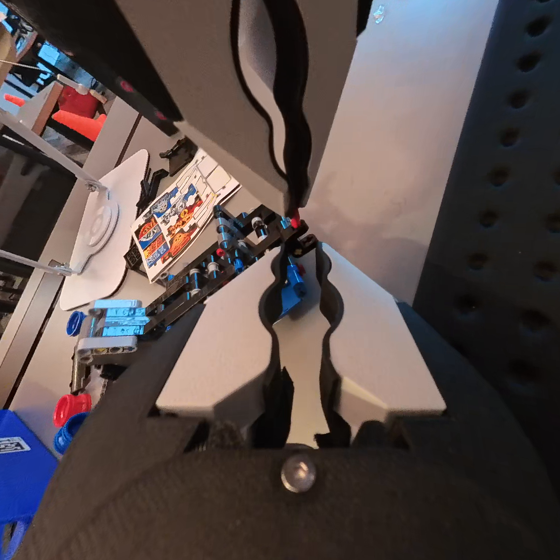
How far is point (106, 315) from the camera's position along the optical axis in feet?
0.649

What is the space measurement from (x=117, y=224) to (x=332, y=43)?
40.1 cm

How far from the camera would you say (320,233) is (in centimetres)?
20.5

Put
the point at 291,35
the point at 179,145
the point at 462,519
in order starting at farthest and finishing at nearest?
1. the point at 179,145
2. the point at 291,35
3. the point at 462,519

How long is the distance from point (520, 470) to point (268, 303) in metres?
0.075

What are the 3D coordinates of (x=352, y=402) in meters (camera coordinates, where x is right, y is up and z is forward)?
(0.018, -0.029, 0.067)

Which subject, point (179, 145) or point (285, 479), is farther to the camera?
point (179, 145)

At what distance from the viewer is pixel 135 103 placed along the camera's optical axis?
1.171ft

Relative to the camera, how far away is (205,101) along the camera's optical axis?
75mm

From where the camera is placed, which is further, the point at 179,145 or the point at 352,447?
the point at 179,145

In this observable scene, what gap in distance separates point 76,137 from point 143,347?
209.7cm

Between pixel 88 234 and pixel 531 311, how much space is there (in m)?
0.500

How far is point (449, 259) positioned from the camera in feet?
0.428

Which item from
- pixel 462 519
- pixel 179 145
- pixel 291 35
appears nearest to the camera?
pixel 462 519

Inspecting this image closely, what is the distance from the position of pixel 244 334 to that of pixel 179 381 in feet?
0.068

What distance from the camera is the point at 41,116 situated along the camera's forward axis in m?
1.352

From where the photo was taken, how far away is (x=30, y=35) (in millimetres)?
3287

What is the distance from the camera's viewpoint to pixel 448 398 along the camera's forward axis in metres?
0.063

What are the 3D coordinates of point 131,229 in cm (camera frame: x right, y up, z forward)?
(-17.9, 6.3, 35.9)

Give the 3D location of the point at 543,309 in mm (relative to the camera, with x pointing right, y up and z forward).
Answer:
(105, -12, 104)

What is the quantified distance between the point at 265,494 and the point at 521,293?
124 mm

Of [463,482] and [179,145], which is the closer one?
[463,482]

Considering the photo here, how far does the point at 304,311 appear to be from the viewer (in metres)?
0.194
